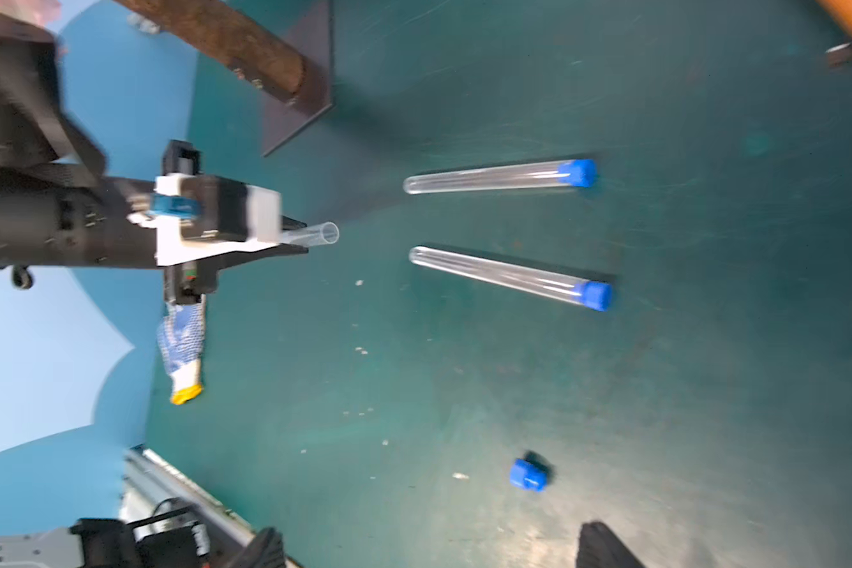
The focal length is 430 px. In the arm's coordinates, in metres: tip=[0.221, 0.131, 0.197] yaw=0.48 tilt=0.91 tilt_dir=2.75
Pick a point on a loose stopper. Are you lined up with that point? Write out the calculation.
Loose stopper: pixel (528, 474)
Spot straight below the gripper: (644, 464)
Error right in the picture ~ -0.065 m
Error up in the picture ~ -0.011 m
Picture right, in the arm's axes = (cos(yaw), sin(yaw)) = (cos(0.48), sin(0.48)) = (0.887, 0.462)
Picture up, in the arm's axes = (-sin(yaw), cos(yaw)) = (-0.462, 0.887)
Move = error right * picture right + error up * picture up = -0.065 * (0.887, 0.462) + (-0.011) * (-0.462, 0.887) = (-0.053, -0.040) m
New position = tip + move = (0.221, 0.131) + (-0.053, -0.040) = (0.168, 0.091) m
Length of the move = sqrt((-0.053)**2 + (-0.040)**2) = 0.066 m
Lined up (within 0.02 m)? 0.066 >= 0.02, so no
